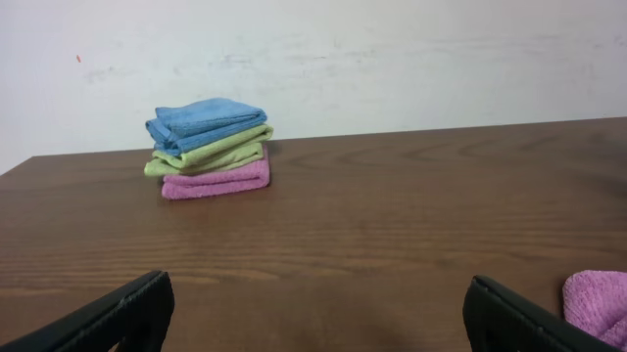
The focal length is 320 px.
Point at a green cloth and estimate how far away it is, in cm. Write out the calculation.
Pixel: (236, 151)
Opposite edges: (144, 171), (260, 143)
Apparent size = sqrt((260 - 144)^2 + (171 - 143)^2) = 119 px
Physical size: about 17.8 cm
Depth = focal length * physical size / apparent size = 320 * 17.8 / 119 = 47.9 cm
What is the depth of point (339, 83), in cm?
61.8
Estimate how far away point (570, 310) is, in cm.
25.8
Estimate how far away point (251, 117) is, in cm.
48.8
